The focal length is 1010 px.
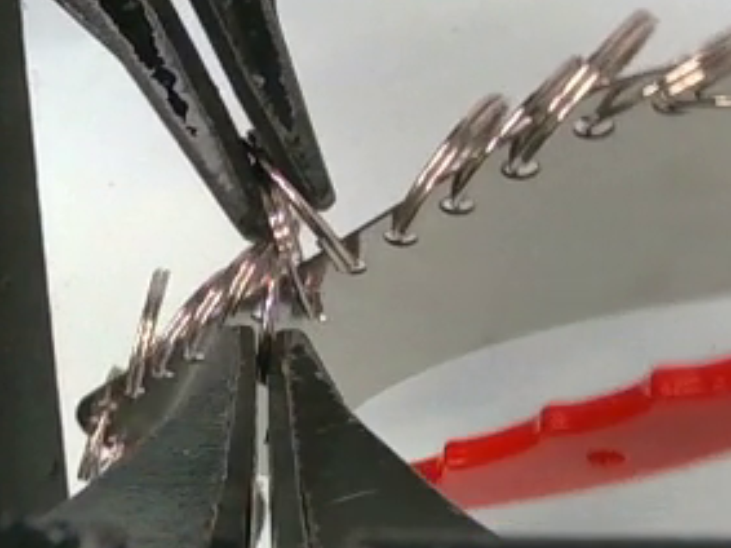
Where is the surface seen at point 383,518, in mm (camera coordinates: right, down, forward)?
(1, 19, 82)

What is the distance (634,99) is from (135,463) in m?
0.064

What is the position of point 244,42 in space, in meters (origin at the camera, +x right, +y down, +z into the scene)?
(-0.015, -0.027, 0.118)

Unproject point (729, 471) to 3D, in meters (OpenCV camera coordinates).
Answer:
(0.105, 0.057, 0.305)

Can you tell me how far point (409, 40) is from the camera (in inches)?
15.51

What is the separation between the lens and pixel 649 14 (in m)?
0.379

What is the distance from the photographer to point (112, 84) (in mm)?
409

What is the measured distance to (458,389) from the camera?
1.071 ft

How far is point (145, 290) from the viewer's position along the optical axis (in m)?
0.362

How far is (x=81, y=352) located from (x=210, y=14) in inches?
10.22

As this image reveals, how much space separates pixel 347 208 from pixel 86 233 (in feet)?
0.330

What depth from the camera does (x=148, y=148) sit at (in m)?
0.391

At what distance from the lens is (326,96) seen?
38.9 centimetres

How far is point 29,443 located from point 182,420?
0.264 metres

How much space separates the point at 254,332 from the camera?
0.455ft

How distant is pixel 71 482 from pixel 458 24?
22.3 centimetres

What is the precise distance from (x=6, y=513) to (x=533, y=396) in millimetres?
179

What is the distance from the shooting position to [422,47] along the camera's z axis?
15.42 inches
